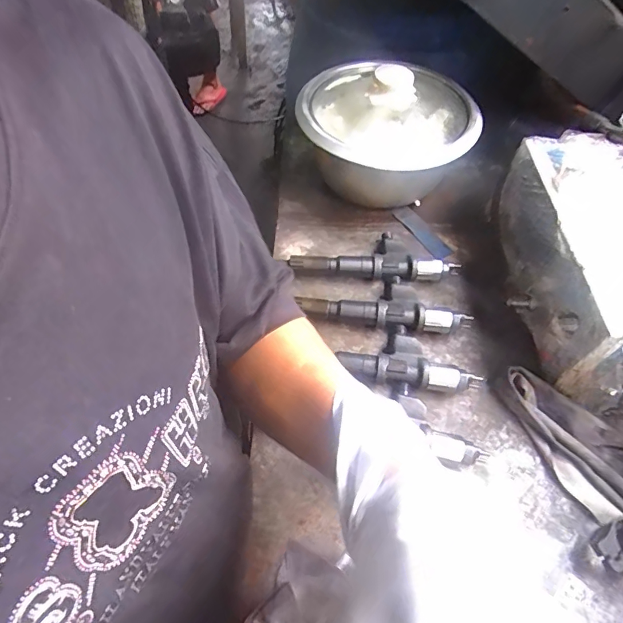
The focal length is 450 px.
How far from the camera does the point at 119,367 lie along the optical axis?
0.597 ft

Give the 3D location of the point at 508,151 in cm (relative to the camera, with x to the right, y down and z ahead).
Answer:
(28.0, -22.7, 63.1)

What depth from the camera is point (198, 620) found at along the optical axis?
27.6cm

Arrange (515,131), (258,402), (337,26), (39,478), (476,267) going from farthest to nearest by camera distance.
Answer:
(337,26), (515,131), (476,267), (258,402), (39,478)

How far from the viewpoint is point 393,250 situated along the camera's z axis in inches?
20.42

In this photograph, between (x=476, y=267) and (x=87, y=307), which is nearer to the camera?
(x=87, y=307)

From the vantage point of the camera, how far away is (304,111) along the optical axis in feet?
1.75

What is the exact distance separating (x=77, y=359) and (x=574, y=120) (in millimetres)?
594

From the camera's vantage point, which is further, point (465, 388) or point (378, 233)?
point (378, 233)

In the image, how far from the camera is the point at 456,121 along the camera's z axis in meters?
0.55

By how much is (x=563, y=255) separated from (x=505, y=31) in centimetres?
23.8

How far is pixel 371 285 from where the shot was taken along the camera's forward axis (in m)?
0.52

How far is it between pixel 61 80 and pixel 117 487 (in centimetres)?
16.7

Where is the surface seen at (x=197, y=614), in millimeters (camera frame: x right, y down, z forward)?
(-70, 185, 272)

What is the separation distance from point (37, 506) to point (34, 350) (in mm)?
58

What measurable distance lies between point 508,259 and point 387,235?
0.14 m

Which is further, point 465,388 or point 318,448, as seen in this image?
point 465,388

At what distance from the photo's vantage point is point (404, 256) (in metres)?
0.51

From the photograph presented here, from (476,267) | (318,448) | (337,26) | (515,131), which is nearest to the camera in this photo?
(318,448)

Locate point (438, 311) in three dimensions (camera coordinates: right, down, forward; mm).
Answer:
(133, 0, 466)

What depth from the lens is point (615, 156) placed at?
1.480ft

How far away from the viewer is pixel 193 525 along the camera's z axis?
24.7 centimetres

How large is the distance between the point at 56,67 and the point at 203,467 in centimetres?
19.6
